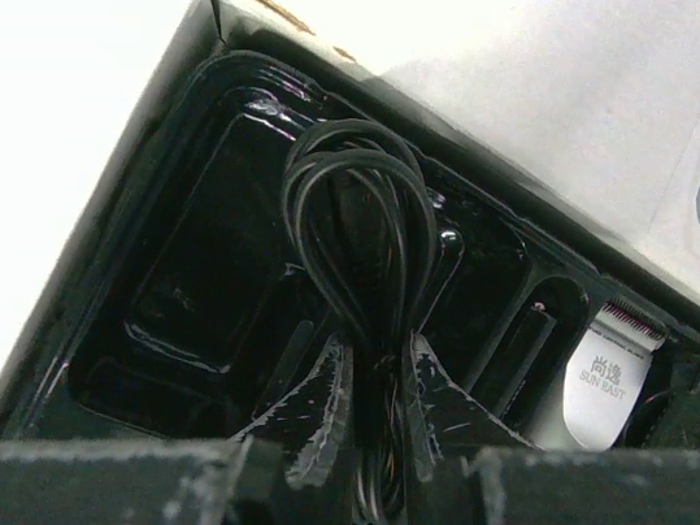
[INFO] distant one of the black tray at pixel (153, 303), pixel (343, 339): the black tray at pixel (153, 303)
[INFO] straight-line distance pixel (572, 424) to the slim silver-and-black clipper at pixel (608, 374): 0.022 m
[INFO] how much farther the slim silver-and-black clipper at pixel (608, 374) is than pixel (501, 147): 0.045 m
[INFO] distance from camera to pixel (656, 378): 0.197 m
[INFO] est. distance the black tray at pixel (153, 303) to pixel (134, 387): 0.027 m
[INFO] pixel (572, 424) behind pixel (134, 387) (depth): 0.024 m
